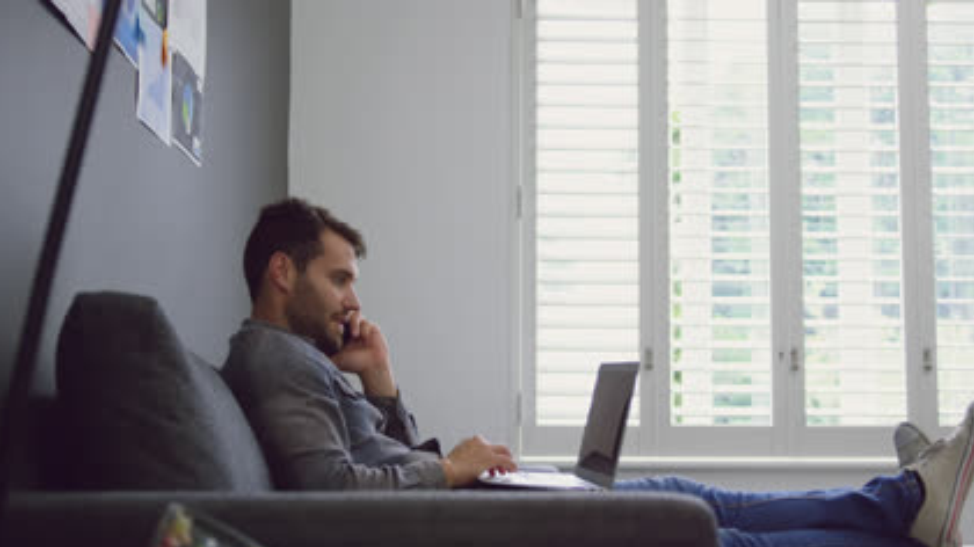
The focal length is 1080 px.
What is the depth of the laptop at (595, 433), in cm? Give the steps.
Edge pixels: (500, 487), (636, 361)
Physical span ≈ 39.7 cm
Span in pixels = √((636 - 500)² + (487 - 361)²) = 185 px
Depth = focal length · physical span / span in pixels = 1080 · 39.7 / 185 = 231.8 cm
